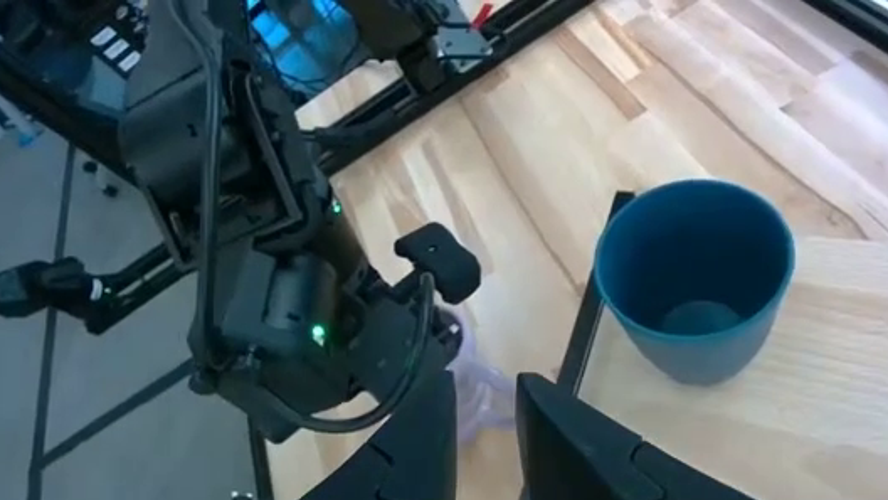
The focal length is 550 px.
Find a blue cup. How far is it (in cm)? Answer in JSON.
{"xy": [693, 255], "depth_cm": 28.4}
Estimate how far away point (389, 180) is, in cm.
71.0
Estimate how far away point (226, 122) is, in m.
0.241
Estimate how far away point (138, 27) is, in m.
1.524
